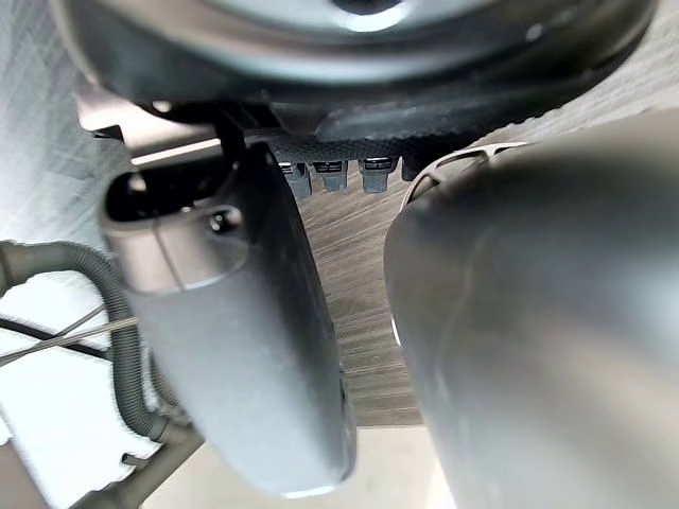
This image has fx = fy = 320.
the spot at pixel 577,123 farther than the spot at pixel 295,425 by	47.5 centimetres
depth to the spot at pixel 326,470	7.6 centimetres
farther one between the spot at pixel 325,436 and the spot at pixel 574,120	the spot at pixel 574,120
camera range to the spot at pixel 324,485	7.8 centimetres
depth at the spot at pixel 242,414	5.9 centimetres
